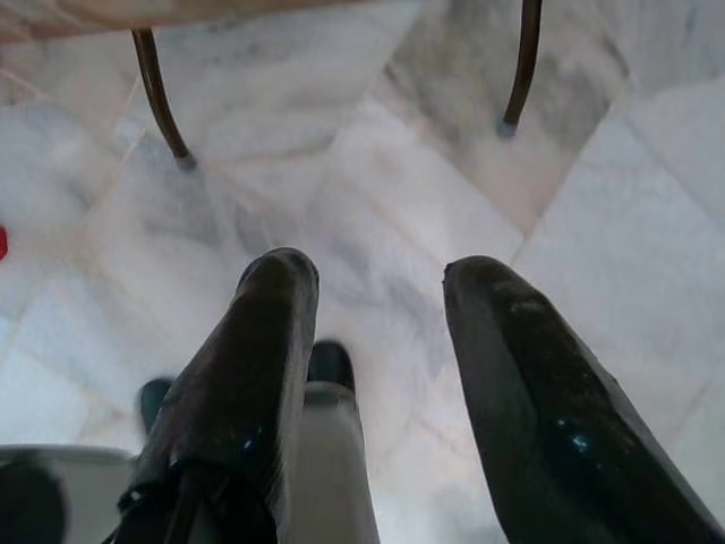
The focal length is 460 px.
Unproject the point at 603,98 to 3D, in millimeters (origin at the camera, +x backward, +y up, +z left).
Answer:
(-681, 243, -379)

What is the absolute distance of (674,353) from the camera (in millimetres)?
646

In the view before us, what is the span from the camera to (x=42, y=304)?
0.667m

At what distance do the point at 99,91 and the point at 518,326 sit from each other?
2.599ft

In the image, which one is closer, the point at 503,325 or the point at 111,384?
the point at 503,325

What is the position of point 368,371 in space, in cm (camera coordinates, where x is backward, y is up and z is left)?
(-64.9, -16.0, -2.2)

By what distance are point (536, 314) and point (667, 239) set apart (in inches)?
28.99

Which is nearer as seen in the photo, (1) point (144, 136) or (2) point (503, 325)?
(2) point (503, 325)

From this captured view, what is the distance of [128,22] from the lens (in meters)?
0.418

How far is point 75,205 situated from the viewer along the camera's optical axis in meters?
0.679

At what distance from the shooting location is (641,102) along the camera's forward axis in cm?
68.0

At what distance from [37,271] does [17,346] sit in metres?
0.112

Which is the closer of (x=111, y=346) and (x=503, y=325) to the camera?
(x=503, y=325)

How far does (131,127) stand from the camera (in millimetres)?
686

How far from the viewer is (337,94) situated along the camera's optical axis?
0.687 meters

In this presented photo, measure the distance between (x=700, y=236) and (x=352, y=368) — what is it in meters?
0.549

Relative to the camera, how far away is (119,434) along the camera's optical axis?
0.646 m

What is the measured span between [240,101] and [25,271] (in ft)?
1.328

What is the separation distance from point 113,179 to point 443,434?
61.0 cm

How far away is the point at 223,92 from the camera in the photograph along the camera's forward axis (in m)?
0.688

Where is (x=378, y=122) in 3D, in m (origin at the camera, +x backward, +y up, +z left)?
(-0.682, 0.204, -0.038)
